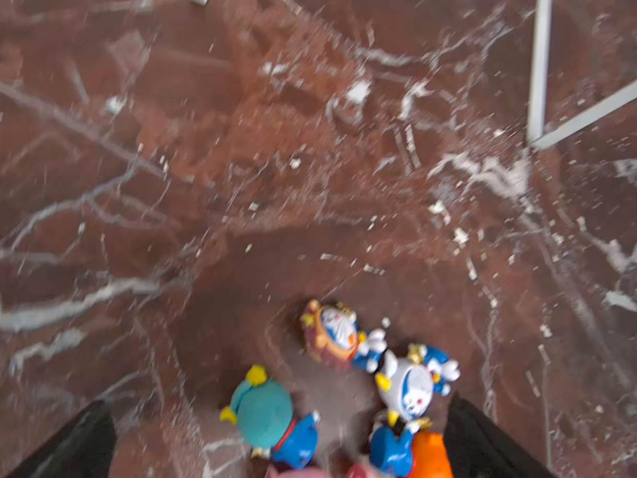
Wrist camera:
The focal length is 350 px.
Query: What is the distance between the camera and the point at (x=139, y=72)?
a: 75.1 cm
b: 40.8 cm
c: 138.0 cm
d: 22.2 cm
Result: d
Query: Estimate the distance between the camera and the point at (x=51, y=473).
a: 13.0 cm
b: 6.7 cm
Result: b
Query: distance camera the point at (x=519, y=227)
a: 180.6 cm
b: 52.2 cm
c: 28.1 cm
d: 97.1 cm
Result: c
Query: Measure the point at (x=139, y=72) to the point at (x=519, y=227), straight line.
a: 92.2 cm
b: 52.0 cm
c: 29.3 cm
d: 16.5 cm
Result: c
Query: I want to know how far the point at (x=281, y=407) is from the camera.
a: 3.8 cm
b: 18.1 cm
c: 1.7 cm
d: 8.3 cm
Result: b
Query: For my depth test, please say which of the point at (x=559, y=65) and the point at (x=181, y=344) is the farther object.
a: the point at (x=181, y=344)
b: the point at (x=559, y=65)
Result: b
